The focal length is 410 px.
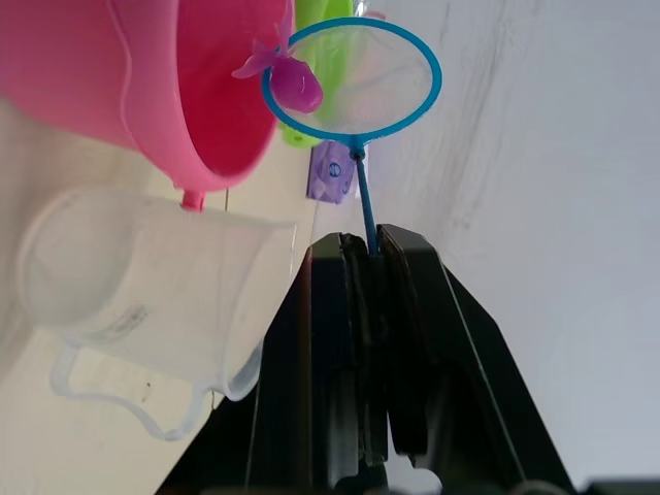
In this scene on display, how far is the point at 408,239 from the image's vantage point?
78mm

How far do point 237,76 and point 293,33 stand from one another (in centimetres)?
3.2

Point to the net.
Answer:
[351,112]

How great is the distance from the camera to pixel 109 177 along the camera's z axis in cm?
21.4

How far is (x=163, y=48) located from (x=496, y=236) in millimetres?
701

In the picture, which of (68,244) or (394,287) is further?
(68,244)

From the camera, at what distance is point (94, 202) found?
0.195 metres

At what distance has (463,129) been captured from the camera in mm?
688

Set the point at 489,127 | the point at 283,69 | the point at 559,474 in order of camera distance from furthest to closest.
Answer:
the point at 489,127, the point at 283,69, the point at 559,474

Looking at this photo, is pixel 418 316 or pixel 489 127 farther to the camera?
pixel 489 127

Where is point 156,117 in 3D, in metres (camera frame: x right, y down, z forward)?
(-0.054, -0.039, 0.124)

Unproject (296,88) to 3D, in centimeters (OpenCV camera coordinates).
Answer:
(-1.4, -6.3, 16.3)

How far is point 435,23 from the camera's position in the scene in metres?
0.638

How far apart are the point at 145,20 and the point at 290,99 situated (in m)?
0.067

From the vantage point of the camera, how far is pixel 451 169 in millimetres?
712

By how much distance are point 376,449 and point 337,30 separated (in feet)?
0.547

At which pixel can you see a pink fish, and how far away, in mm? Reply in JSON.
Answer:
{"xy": [295, 85], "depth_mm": 164}

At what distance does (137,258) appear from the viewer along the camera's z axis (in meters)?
0.188

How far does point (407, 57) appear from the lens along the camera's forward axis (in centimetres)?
17.6
